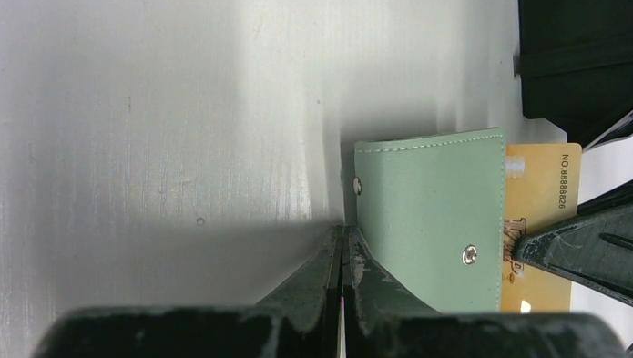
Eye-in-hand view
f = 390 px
Tell me the distance from the viewpoint to the spot at pixel (216, 91). Answer: approximately 12.4 cm
How far away does the spot at pixel (130, 128) sit from the point where this was shot? Answer: approximately 11.0 cm
Which is more close to camera, the spot at pixel (547, 70) or the spot at pixel (372, 188)? Answer: the spot at pixel (372, 188)
How far is the spot at pixel (603, 233) from where the picture was taken? Answer: approximately 16.0 cm
Could you check if the spot at pixel (163, 329) is closer to the camera than 6 cm? Answer: yes
Give me the depth of the spot at pixel (505, 233). Answer: approximately 18.1 cm
how far is the spot at pixel (603, 233) from the spot at pixel (163, 329) in real life Answer: approximately 18.8 cm
